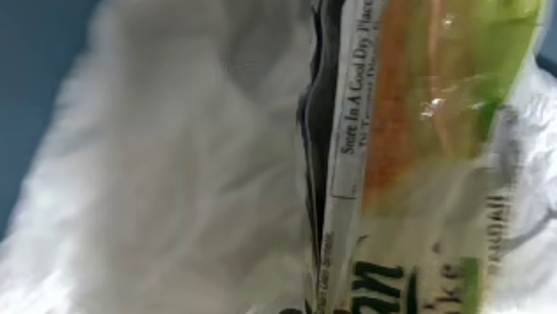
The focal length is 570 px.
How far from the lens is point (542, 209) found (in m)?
0.12

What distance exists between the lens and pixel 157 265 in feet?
0.42

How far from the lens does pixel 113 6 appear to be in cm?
11.8

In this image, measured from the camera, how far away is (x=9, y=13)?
110 mm

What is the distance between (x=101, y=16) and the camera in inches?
4.66

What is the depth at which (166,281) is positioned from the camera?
0.416 feet
